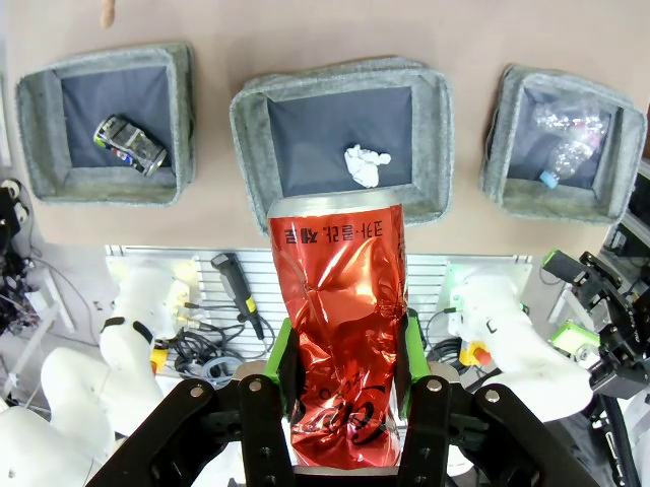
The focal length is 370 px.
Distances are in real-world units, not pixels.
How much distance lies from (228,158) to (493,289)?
1.862 ft

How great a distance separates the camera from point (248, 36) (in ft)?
1.464

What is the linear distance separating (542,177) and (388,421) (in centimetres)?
57.2

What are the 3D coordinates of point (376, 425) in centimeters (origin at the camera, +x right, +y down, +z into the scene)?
(2.2, 7.0, 13.6)

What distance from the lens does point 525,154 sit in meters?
0.529

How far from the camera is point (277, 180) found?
54.7 cm

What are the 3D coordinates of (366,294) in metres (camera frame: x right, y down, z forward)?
(0.016, 0.016, 0.132)

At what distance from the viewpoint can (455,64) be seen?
1.625 ft

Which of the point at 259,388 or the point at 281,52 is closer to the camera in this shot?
the point at 259,388

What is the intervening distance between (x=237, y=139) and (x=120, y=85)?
199mm

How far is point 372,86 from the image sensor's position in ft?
1.582

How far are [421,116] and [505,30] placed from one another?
0.660 ft

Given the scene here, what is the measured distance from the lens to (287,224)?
12.9cm

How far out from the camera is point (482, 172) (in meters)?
0.564

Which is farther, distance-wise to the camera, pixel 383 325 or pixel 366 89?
pixel 366 89

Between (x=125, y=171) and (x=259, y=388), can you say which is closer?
(x=259, y=388)

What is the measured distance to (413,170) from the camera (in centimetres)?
55.0

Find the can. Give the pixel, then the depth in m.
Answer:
(342, 325), 0.133 m
